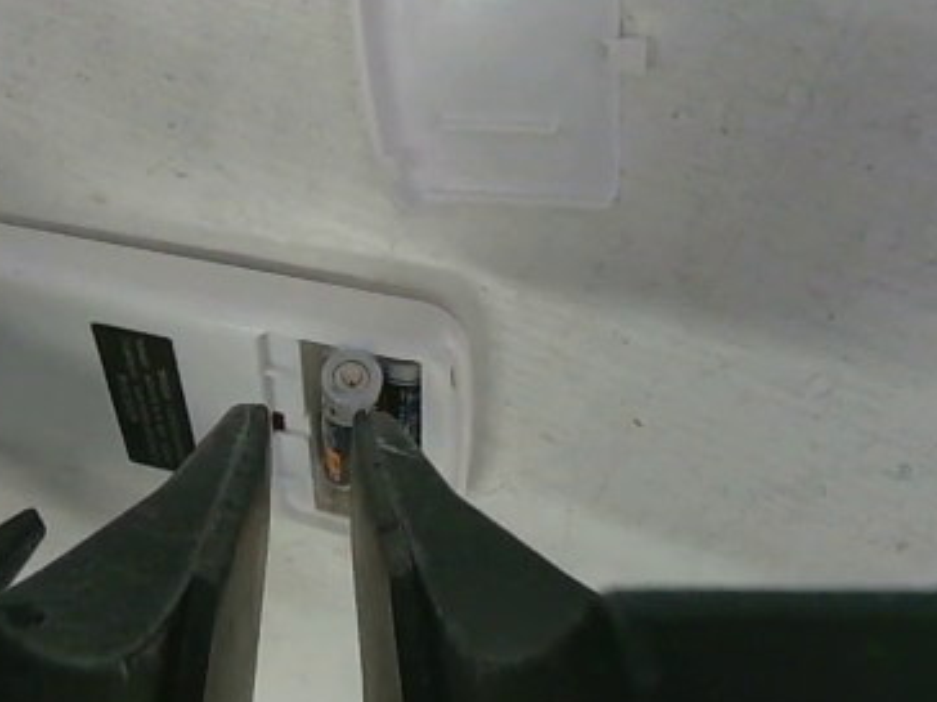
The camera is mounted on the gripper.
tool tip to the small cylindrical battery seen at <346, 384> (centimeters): 3
